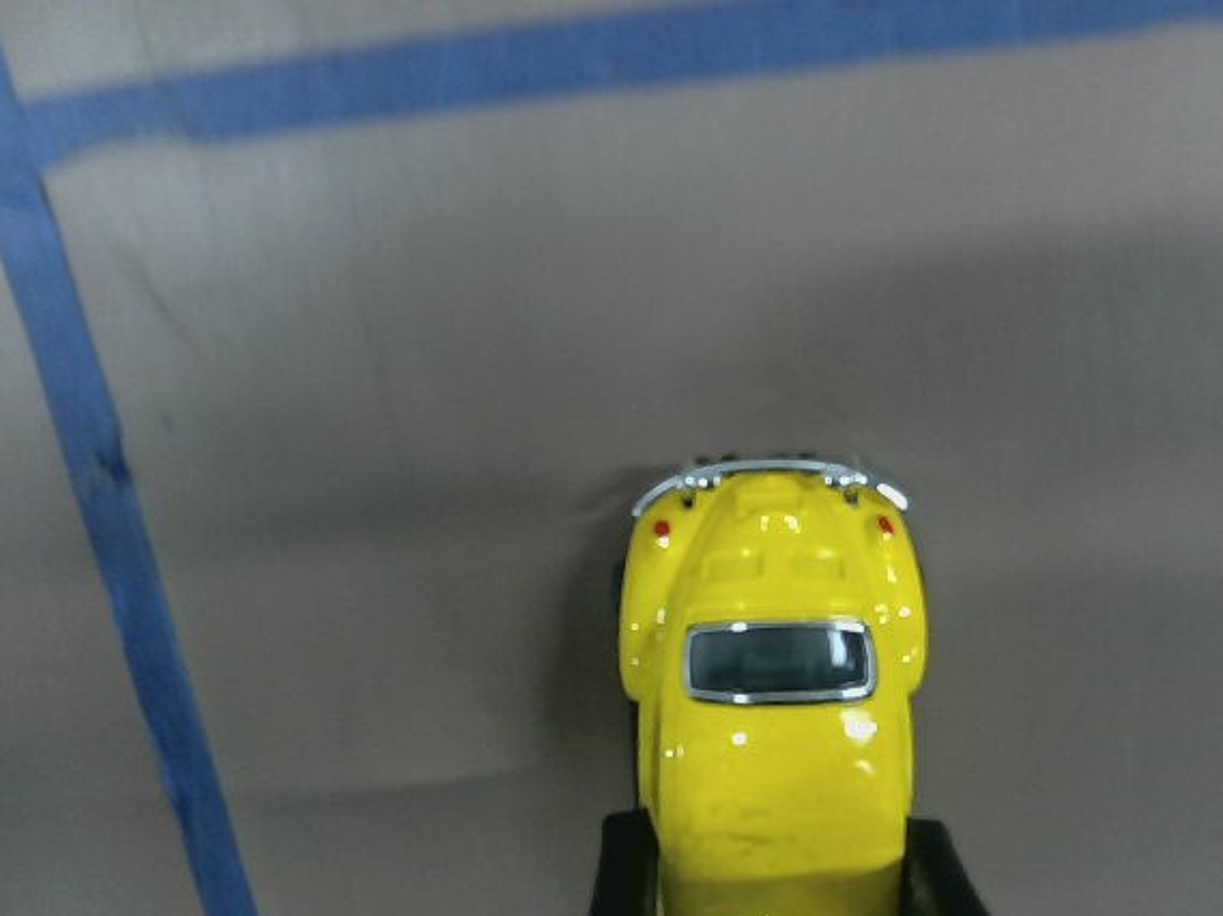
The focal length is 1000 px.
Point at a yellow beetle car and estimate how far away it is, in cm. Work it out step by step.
Position in the image: (770, 592)
Endpoints: (639, 745), (912, 745)
Size in pixels = 912 - 639 = 273 px
Physical size ≈ 4.0 cm
Distance from the camera = focal length · physical size / size in pixels = 1000 · 4.0 / 273 = 14.7 cm
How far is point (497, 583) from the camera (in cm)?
16.4
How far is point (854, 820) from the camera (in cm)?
14.0
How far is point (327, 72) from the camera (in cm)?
14.1
